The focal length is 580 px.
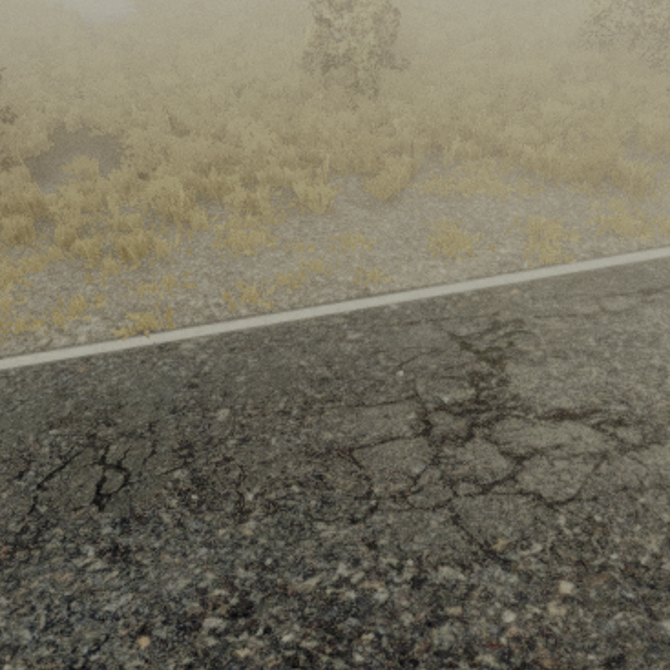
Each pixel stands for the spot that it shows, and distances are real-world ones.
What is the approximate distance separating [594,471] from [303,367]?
241 cm

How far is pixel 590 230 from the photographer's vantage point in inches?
297

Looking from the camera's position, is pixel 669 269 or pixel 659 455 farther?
pixel 669 269

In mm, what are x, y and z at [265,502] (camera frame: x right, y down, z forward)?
(-536, 1221, 4365)

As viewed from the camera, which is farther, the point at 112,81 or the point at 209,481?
the point at 112,81

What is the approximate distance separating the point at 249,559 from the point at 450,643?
133 centimetres

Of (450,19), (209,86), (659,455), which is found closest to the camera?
(659,455)

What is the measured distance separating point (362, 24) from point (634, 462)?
891 centimetres

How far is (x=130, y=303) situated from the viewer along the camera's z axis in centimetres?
644

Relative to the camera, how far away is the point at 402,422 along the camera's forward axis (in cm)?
497

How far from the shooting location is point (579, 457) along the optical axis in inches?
187

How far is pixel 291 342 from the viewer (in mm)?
5745

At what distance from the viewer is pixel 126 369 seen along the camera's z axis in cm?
543

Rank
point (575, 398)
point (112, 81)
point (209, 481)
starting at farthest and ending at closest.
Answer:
point (112, 81), point (575, 398), point (209, 481)

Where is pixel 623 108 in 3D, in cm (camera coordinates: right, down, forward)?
(435, -351, 940)

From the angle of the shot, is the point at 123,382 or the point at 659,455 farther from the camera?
the point at 123,382

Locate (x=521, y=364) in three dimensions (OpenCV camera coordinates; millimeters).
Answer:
(1616, 237, 5515)

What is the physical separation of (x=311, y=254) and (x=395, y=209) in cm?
153

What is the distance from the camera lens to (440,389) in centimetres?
526

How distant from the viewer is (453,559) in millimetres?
4108

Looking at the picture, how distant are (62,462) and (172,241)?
11.8 feet

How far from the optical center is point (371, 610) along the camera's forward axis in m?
3.84

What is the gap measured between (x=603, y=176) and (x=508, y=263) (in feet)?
9.03
